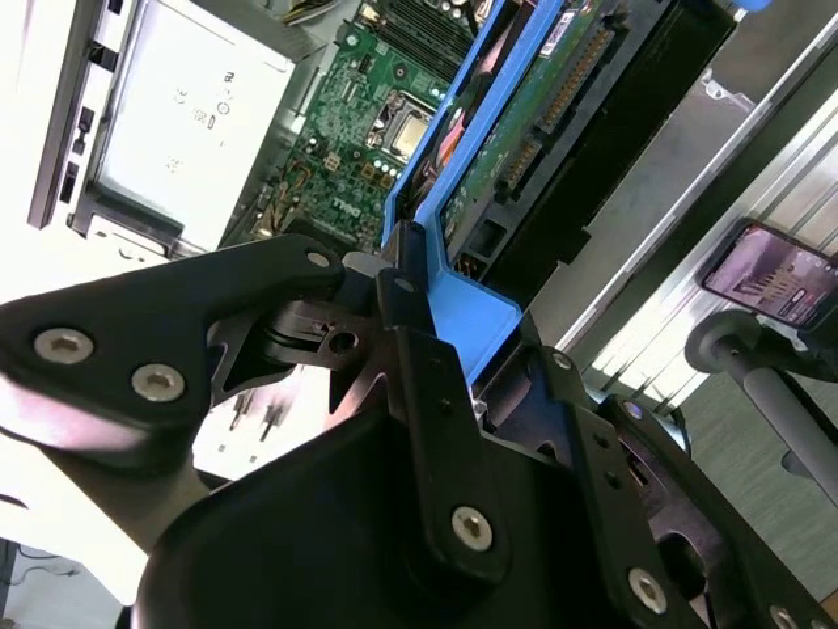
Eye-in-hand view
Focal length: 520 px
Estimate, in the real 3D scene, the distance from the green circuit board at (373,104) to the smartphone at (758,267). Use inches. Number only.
16.0

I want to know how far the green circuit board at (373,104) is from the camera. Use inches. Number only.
16.5

